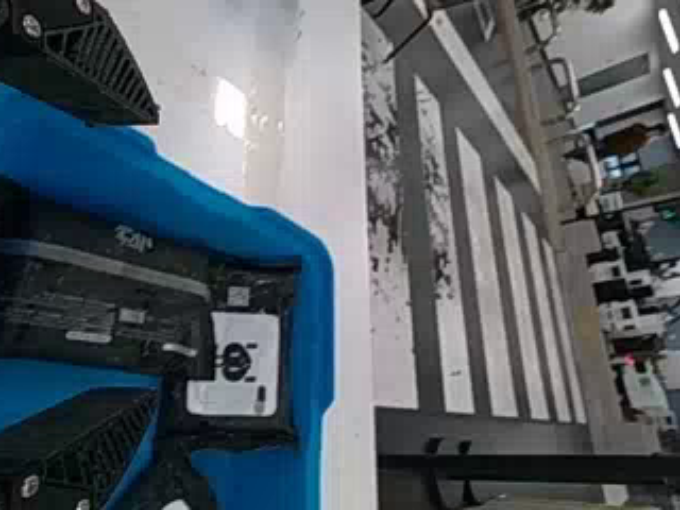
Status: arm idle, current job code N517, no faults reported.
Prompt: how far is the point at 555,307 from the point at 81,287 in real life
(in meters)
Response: 5.850 metres.

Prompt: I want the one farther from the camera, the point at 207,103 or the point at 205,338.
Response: The point at 207,103.

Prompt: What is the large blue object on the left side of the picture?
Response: A plastic bin

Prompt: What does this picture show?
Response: A robot gripper's two black fingers reach over a blue bin holding dark plastic packages, with a striped floor and a busy indoor workspace beyond.

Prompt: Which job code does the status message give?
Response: The current job code is N517.

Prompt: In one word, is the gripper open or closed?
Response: Open

